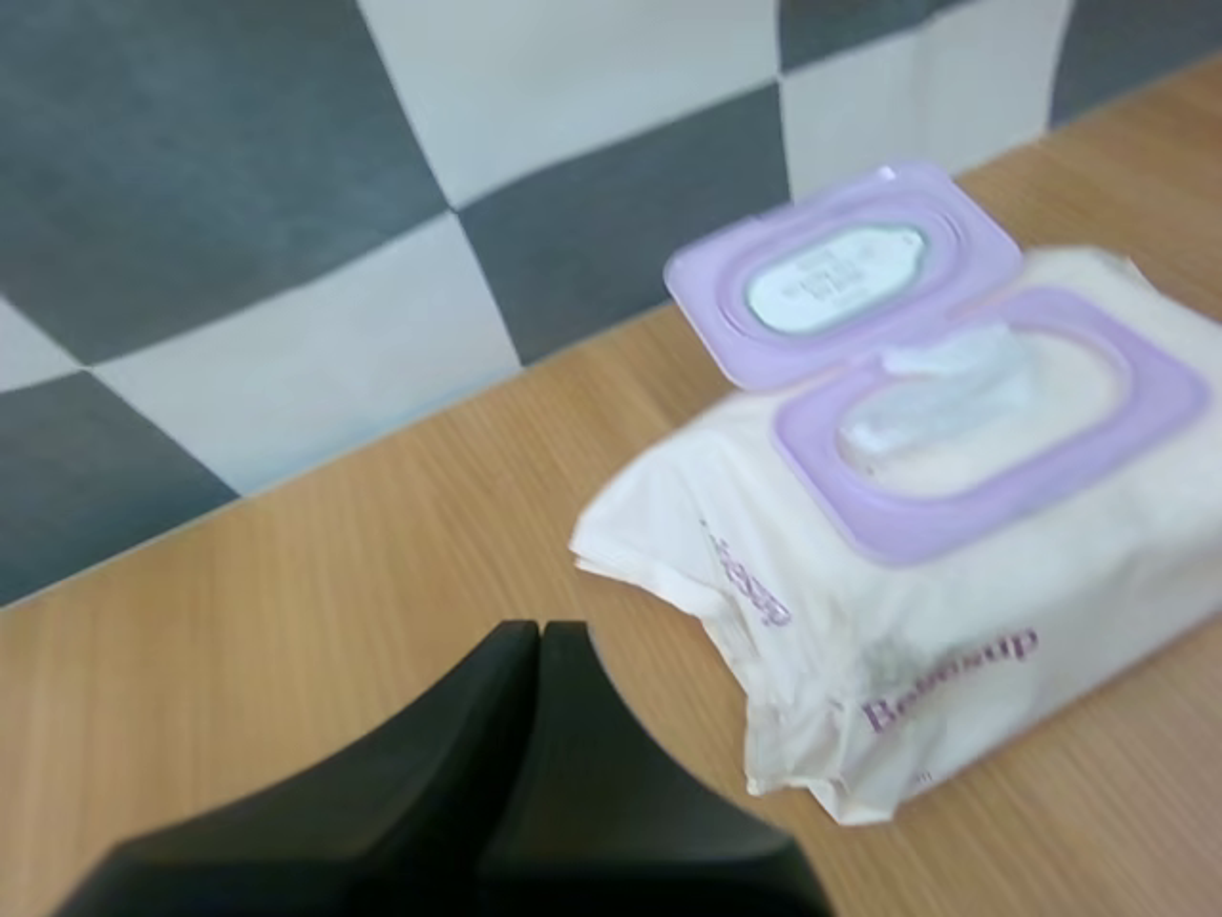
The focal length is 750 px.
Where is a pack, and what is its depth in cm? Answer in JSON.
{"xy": [955, 574], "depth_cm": 19.4}
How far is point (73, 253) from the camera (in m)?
0.252
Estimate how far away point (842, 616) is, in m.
0.199
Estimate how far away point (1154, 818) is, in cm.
21.5
